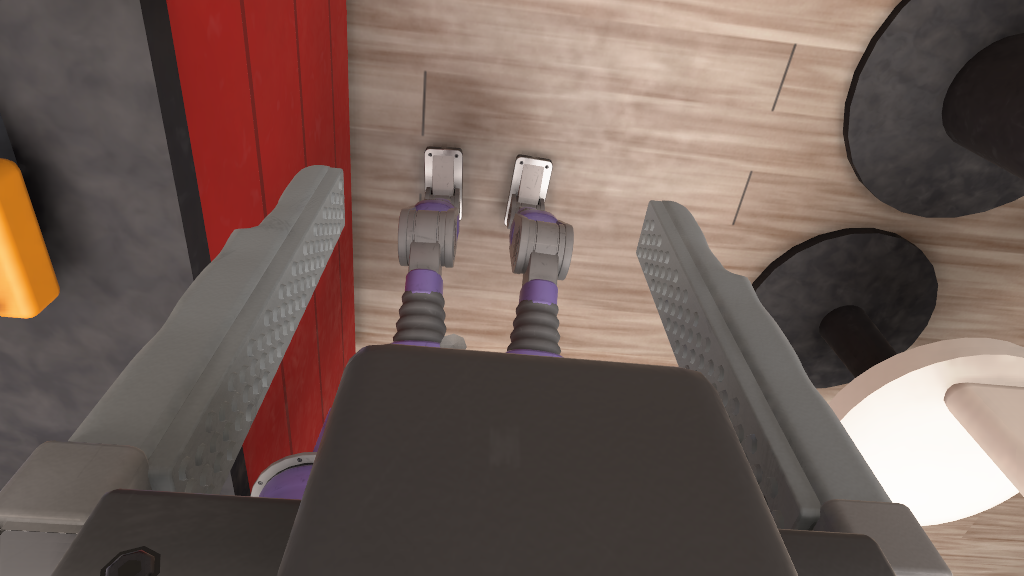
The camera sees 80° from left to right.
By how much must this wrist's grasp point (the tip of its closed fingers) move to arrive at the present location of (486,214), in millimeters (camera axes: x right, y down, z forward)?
(-57, -155, 1299)

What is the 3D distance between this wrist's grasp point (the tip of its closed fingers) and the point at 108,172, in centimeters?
48.6

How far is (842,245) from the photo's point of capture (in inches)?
58.66

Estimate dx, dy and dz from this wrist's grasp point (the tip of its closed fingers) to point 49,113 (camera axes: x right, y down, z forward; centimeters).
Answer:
(-36.2, -11.7, 31.9)

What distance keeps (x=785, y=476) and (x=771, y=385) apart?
0.02 m

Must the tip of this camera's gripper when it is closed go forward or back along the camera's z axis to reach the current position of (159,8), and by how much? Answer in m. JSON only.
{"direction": "forward", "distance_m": 0.304}

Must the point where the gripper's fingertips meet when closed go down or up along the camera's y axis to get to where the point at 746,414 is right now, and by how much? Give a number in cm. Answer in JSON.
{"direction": "down", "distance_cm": 4.1}

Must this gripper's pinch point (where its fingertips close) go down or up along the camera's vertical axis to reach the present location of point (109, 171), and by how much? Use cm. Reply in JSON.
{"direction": "up", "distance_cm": 7.7}

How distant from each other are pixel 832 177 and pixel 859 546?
156.4 cm

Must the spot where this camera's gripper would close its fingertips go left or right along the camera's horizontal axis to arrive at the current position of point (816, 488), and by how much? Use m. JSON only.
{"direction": "right", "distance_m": 0.046}

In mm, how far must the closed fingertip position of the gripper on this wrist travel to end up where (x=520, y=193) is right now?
1236

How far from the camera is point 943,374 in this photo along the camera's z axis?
1107mm

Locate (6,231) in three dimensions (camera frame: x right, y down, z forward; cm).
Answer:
(-38.7, -4.3, 47.0)

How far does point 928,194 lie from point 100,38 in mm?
1595

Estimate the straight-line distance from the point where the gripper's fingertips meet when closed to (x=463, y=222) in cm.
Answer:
132.2

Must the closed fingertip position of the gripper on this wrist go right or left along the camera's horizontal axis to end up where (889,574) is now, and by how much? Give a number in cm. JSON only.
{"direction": "right", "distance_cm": 4.3}

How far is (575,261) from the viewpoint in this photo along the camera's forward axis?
1541 millimetres

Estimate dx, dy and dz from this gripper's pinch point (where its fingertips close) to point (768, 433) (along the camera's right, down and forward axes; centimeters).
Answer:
(4.4, 4.3, -7.3)

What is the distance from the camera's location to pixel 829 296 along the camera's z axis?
1.55m

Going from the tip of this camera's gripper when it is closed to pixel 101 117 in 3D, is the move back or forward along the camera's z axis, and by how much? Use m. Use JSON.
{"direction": "forward", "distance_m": 0.321}
